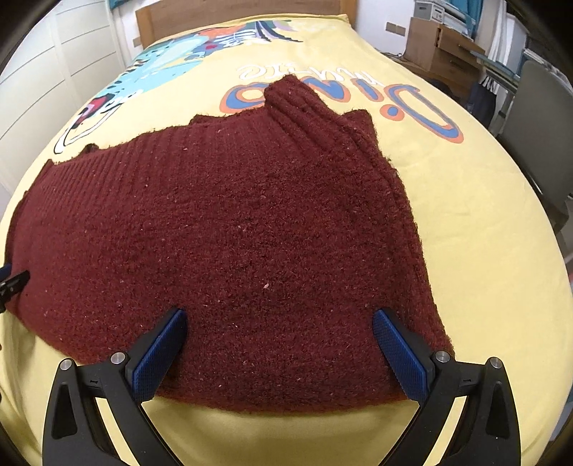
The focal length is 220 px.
- pixel of the sweater: (233,233)
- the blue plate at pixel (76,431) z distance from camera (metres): not visible
